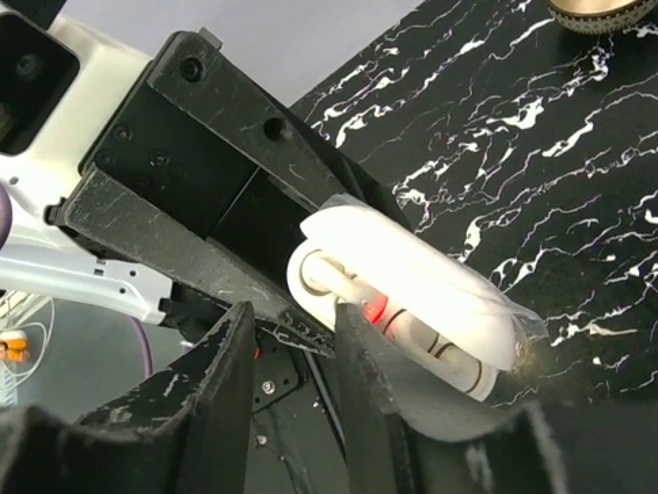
Give the pixel coordinates of the open case. (434, 288)
How far apart, point to point, are the surface at (415, 206) and the surface at (372, 45)? 0.26m.
Which sits further from the lens, the surface at (563, 376) or the surface at (151, 141)? The surface at (563, 376).
